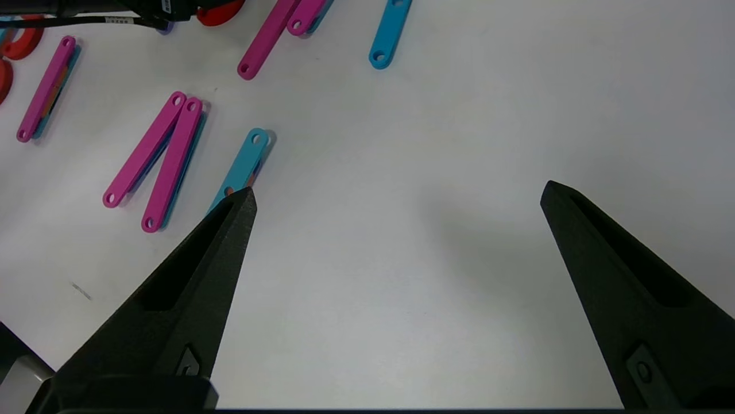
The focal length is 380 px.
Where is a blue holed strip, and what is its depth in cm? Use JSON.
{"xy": [77, 49], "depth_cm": 42.5}
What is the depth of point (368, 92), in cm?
30.6
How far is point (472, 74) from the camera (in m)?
0.284
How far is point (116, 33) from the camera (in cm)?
41.2
